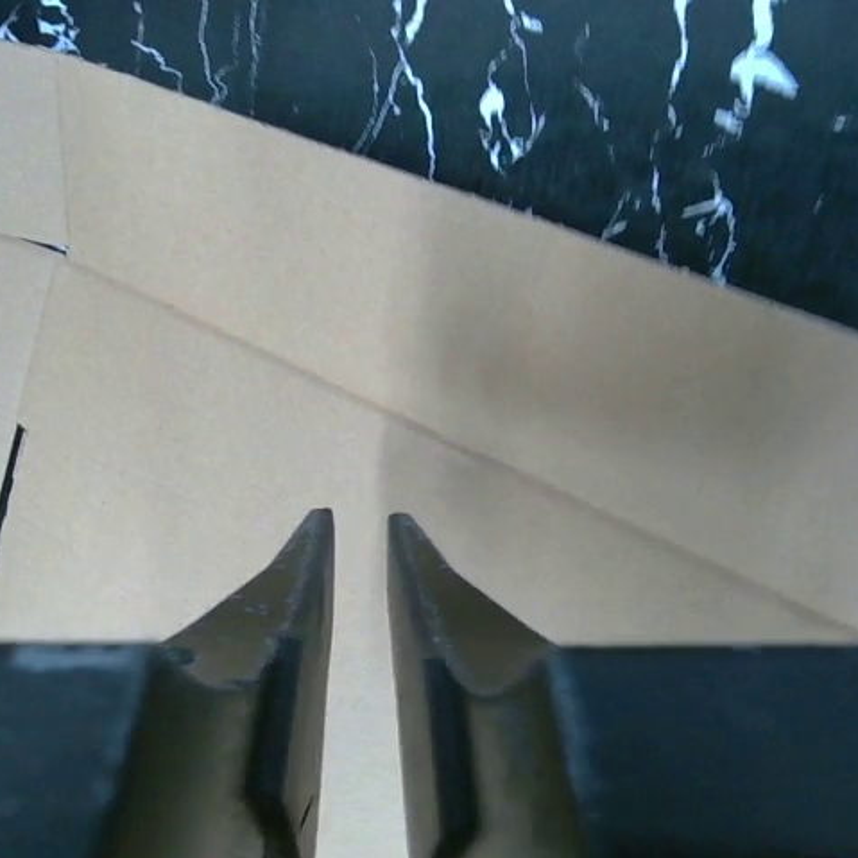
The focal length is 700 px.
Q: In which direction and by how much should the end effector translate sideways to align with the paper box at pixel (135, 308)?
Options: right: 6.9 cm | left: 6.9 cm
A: left: 6.9 cm
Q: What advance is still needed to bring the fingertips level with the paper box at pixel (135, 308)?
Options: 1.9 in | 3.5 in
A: 3.5 in
